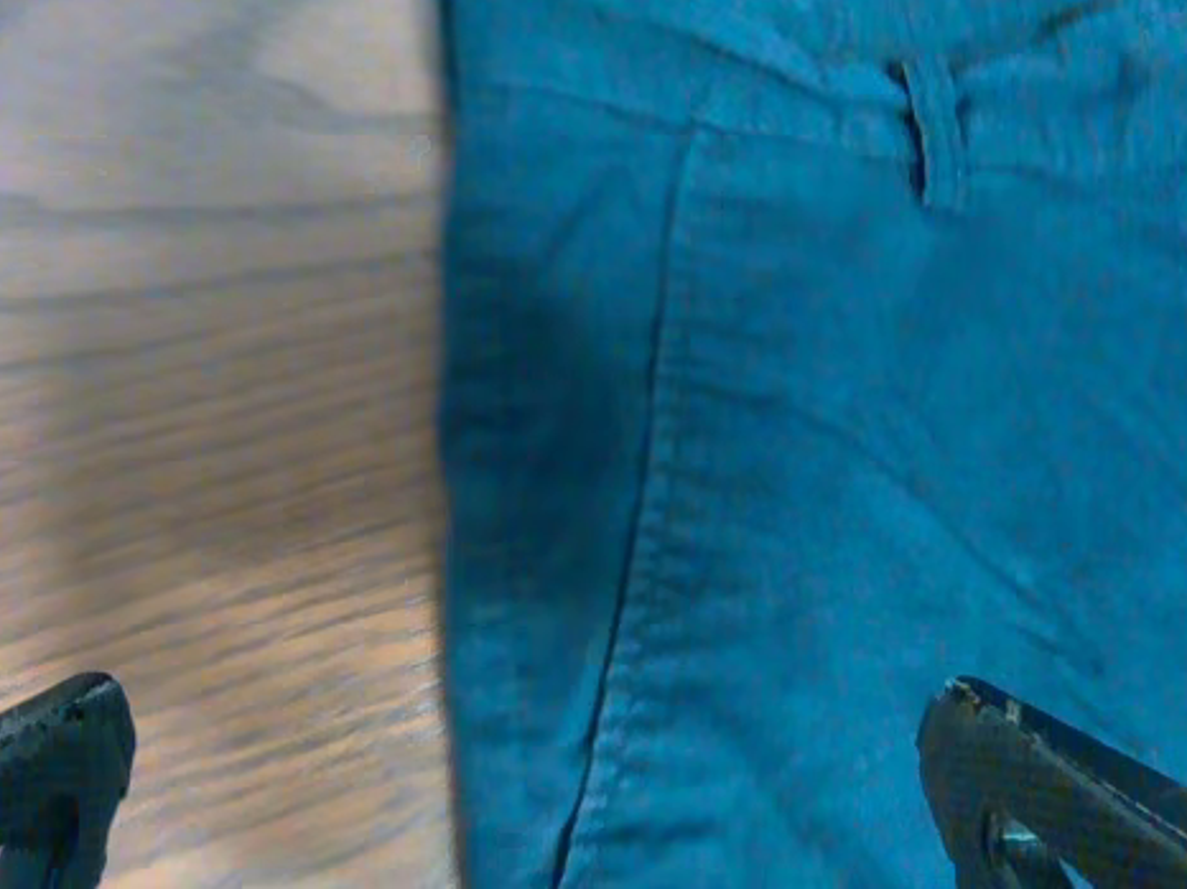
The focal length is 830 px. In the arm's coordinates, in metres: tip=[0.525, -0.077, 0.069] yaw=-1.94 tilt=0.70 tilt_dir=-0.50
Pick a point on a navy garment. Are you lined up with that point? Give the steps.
Navy garment: at (892, 261)
Spot straight below the gripper: (486, 685)
Gap right in the image: about 0.094 m
Gap up in the image: about 0.098 m
Image right, in the arm's axes = (cos(yaw), sin(yaw)) = (cos(-1.94), sin(-1.94)) = (-0.361, -0.933)
Image up, in the arm's axes = (-sin(yaw), cos(yaw)) = (0.933, -0.361)
Move = gap right * image right + gap up * image up = 0.094 * (-0.361, -0.933) + 0.098 * (0.933, -0.361) = (0.058, -0.123) m
Goal = tip + move = (0.525, -0.077) + (0.058, -0.123) = (0.583, -0.200) m
Length of the move = sqrt(0.058^2 + (-0.123)^2) = 0.136 m
Lined up (within 0.02 m)? 0.136 >= 0.02, so no
